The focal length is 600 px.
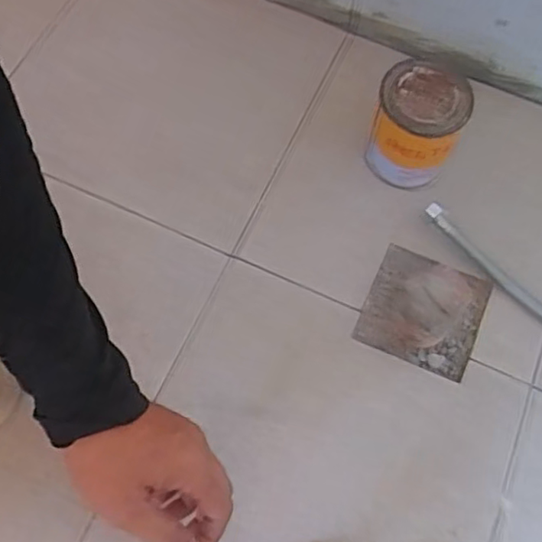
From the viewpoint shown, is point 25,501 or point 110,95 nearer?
point 25,501

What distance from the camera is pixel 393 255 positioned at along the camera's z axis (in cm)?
55.4

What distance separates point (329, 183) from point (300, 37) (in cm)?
16.9

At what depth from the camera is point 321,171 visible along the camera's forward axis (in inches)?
23.09

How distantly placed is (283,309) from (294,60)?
10.64 inches

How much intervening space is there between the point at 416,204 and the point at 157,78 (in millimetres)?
302

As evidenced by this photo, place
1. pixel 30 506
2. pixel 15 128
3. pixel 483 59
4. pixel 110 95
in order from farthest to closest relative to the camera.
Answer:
1. pixel 110 95
2. pixel 483 59
3. pixel 30 506
4. pixel 15 128

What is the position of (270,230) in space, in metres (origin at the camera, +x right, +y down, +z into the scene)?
(0.000, -0.039, 0.569)

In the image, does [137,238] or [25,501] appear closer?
[25,501]

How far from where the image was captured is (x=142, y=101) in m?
0.619

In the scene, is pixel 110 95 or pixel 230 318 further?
pixel 110 95

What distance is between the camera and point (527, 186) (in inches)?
21.62

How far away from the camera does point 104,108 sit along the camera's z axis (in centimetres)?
61.2

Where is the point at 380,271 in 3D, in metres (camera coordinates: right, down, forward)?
(0.102, 0.000, 0.551)

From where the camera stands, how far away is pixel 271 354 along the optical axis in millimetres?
528

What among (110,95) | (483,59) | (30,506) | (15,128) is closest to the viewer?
(15,128)

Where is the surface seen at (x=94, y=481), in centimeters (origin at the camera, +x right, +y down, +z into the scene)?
(-10.8, 12.9, 38.1)

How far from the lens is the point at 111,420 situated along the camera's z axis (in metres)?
0.383

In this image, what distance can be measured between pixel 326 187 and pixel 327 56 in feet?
0.479

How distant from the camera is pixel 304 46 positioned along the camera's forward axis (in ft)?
2.037

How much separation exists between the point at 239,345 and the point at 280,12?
357 millimetres

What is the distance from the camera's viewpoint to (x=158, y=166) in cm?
58.8

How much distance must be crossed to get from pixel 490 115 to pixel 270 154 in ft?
0.722
